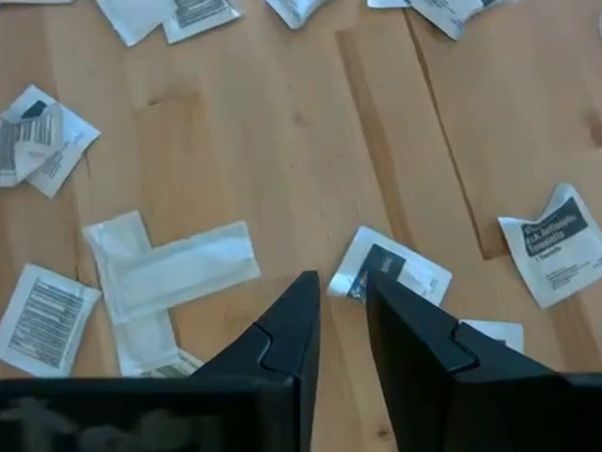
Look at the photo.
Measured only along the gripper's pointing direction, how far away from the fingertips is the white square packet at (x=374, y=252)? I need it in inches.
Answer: 4.4 in.
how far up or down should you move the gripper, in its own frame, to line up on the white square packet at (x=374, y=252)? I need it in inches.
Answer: Down: 1.5 in.
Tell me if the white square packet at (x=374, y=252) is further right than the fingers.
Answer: Yes.
